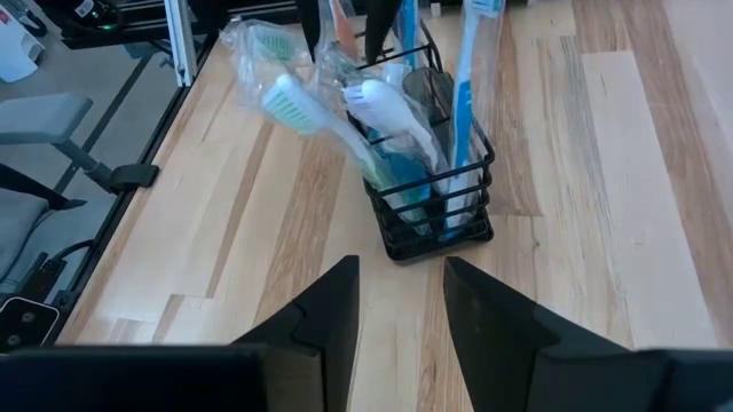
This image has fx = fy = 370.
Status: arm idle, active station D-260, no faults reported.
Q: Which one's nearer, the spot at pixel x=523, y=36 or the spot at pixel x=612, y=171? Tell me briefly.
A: Closer: the spot at pixel x=612, y=171
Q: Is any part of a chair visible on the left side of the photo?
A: Yes, a grey chair's armrest
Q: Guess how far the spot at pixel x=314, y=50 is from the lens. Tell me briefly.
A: It's 18.4 cm away.
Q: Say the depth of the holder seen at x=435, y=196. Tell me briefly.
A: It's roughly 22.5 cm from the lens.
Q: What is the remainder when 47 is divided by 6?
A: 5
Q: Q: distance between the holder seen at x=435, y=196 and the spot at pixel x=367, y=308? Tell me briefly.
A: That's roughly 10.8 cm.
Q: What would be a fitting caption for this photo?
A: Wrapped toothbrushes stand in a small basket on a tabletop, in front of a gripper.
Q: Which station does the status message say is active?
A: D-260
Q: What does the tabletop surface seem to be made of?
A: Wood planks or strips
